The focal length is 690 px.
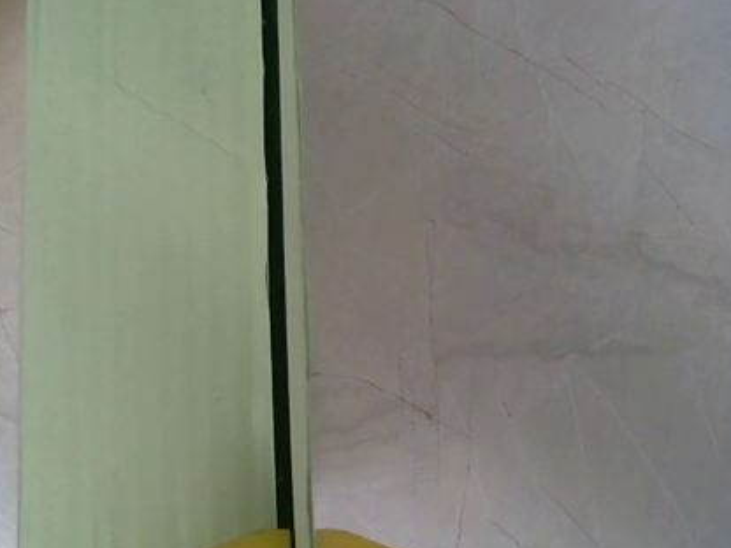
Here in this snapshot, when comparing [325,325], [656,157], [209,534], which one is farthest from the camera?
[656,157]

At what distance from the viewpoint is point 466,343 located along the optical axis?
209 mm

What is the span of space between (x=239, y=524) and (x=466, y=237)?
0.136 meters

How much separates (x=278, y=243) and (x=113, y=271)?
25mm

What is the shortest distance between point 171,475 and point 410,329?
121 mm

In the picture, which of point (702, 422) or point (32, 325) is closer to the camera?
point (32, 325)

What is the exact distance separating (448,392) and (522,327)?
3.0 centimetres

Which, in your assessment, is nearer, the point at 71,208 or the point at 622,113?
the point at 71,208

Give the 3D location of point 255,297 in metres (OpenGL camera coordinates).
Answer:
(-0.016, -0.003, -0.099)

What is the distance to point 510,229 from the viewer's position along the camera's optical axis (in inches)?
8.50

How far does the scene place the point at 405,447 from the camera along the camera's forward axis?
0.665ft

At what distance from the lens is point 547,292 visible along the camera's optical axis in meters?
0.215

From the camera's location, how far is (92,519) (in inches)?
3.66

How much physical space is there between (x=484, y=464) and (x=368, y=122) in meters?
0.108

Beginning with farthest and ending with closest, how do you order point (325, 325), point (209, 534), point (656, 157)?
point (656, 157), point (325, 325), point (209, 534)

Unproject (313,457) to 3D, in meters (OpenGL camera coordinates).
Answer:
(-0.015, -0.054, -0.199)

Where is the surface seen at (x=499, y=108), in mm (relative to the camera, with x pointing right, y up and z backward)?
(41, 51, -221)

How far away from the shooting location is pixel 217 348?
3.83 inches

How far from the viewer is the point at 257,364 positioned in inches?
3.82

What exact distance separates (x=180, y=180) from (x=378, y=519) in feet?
0.438

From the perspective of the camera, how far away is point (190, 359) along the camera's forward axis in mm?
97

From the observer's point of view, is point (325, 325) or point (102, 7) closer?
point (102, 7)

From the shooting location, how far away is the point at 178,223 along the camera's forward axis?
0.100 meters
